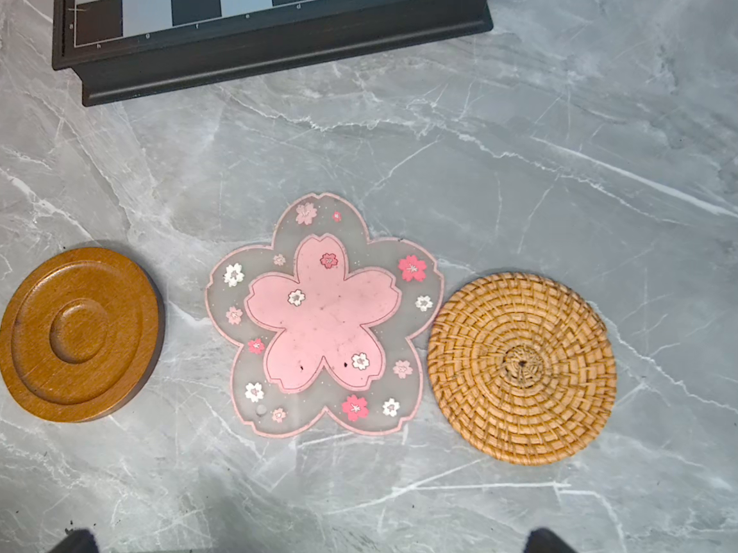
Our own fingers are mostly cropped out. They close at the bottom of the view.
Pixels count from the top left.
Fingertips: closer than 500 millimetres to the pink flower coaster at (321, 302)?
Yep
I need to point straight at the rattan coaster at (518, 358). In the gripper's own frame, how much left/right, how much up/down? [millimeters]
Right 128 millimetres / down 56 millimetres
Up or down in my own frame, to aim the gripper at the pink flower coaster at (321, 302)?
Down
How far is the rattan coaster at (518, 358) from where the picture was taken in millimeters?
259 millimetres
